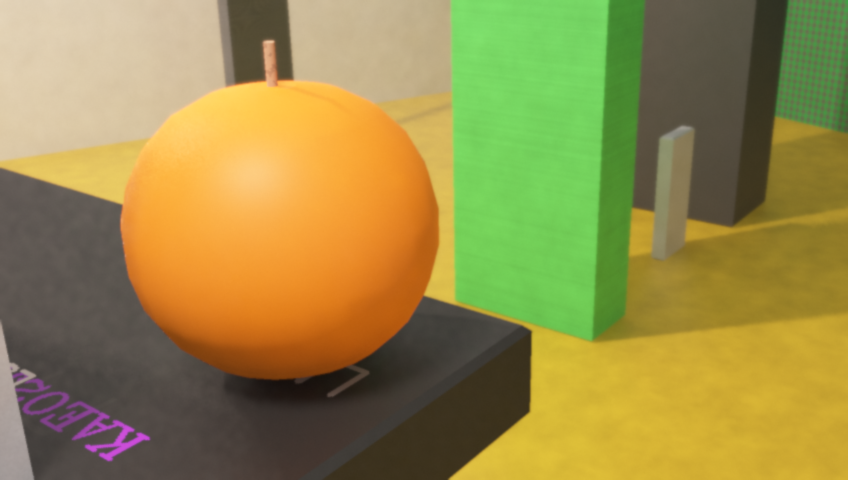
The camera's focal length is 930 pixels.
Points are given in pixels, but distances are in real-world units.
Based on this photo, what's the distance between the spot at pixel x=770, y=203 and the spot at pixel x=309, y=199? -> 246.1 centimeters.
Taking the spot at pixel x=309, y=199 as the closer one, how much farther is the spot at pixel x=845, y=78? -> 286.7 centimeters.
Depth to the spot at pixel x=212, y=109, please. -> 20.6 centimeters.
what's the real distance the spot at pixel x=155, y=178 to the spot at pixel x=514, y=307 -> 166.5 centimeters.
